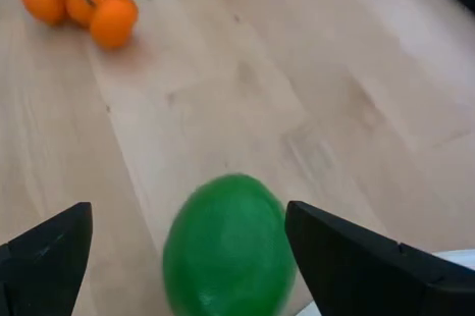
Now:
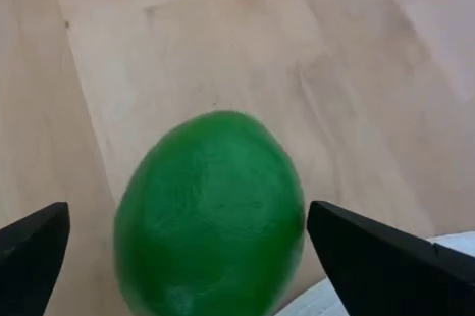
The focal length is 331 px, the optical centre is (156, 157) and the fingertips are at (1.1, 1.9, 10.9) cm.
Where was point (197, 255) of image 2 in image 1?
[224, 275]
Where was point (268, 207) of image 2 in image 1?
[270, 242]
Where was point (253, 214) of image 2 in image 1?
[259, 247]
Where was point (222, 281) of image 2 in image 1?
[242, 292]
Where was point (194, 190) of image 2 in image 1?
[219, 232]
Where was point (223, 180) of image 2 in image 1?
[238, 225]
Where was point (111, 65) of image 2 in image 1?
[144, 140]
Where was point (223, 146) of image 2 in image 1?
[235, 200]
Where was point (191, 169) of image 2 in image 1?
[215, 219]
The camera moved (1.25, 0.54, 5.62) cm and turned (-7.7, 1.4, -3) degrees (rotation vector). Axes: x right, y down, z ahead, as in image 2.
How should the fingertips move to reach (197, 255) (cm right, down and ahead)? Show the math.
In image 1: (224, 275)
Lens distortion: small, but the point shifts too little to triangulate reliably
Depth ≈ 10.1 cm
Right of the camera = (x − centre x) × depth ÷ focal length = (197 − 156) × 10.1 ÷ 331 = 1.3 cm
Down from the camera = (y − centre y) × depth ÷ focal length = (255 − 157) × 10.1 ÷ 331 = 3.0 cm
Offset = (right, down, depth) − fingertips = (1.3, 3.0, 10.1) − (1.1, 1.9, 10.9) = (0.2, 1.1, -0.8) cm
Between the fingers? yes
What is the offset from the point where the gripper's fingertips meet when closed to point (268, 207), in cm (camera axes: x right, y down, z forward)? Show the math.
In image 1: (270, 242)
Lens distortion: small, but the point shifts too little to triangulate reliably
Depth ≈ 10.6 cm
Right of the camera = (x − centre x) × depth ÷ focal length = (268 − 156) × 10.6 ÷ 331 = 3.6 cm
Down from the camera = (y − centre y) × depth ÷ focal length = (207 − 157) × 10.6 ÷ 331 = 1.6 cm
Offset = (right, down, depth) − fingertips = (3.6, 1.6, 10.6) − (1.1, 1.9, 10.9) = (2.5, -0.3, -0.3) cm
Between the fingers? maybe
